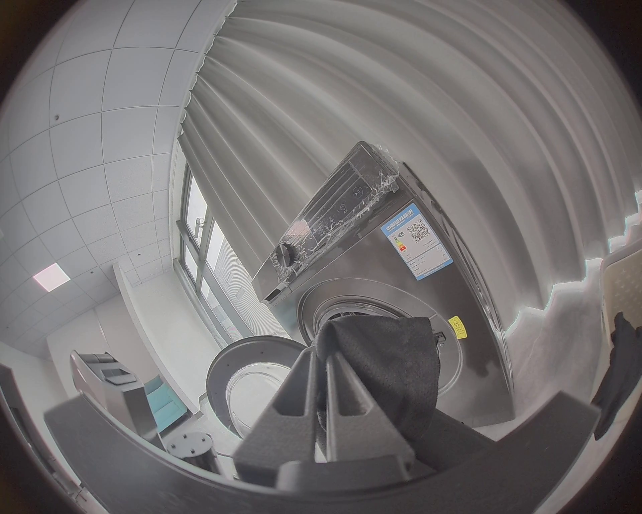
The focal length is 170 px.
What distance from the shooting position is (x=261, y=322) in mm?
2219

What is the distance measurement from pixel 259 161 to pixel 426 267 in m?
1.041

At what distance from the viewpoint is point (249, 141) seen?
3.021ft

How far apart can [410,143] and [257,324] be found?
2.562m

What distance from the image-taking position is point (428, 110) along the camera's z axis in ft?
1.399

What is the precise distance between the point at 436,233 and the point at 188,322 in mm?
4233

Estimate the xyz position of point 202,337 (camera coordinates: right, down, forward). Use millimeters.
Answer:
(-2466, 1681, 2955)

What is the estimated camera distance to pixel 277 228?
1007mm

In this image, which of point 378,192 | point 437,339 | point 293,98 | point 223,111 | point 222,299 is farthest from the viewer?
point 222,299

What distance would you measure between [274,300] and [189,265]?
369.0 centimetres

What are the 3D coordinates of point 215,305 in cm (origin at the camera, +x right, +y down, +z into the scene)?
(-202.3, 92.5, 294.5)

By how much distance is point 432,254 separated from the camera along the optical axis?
23.9cm

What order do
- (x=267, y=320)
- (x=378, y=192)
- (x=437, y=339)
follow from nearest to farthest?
(x=378, y=192) < (x=437, y=339) < (x=267, y=320)

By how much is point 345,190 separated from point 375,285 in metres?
0.183

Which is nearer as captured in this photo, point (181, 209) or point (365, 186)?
point (365, 186)

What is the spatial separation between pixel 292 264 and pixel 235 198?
3.235 feet

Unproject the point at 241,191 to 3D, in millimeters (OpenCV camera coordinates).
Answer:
(-529, -432, 1052)

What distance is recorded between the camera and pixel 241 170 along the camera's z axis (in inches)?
39.88

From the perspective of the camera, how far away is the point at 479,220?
51.0 cm

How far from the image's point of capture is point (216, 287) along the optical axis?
2469mm

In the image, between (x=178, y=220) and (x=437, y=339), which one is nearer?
(x=437, y=339)

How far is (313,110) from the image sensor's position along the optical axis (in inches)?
26.55
